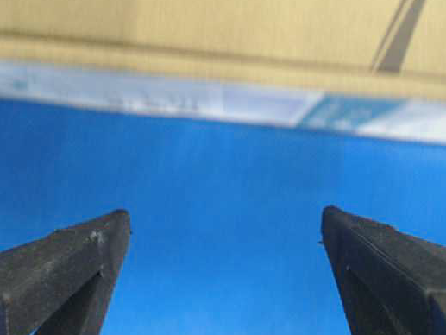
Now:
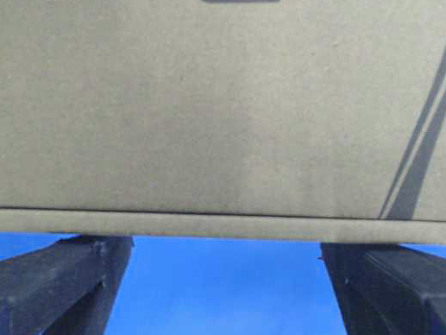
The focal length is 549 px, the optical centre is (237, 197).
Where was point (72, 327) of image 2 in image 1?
on the gripper
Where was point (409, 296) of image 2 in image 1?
on the gripper
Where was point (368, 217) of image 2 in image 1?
moved
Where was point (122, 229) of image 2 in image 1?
moved
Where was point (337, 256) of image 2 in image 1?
on the gripper
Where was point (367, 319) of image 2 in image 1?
on the gripper
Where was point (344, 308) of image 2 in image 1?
on the gripper
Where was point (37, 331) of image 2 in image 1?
on the gripper
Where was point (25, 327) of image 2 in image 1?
on the gripper
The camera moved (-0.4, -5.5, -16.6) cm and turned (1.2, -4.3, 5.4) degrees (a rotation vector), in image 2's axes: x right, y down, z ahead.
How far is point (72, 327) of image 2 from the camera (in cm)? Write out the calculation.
Same point in image 1: it moves with the camera, so can't triangulate
Depth by eye ≈ 13.3 cm
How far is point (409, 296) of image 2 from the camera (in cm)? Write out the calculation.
Same point in image 1: it moves with the camera, so can't triangulate
Depth by eye ≈ 9.7 cm
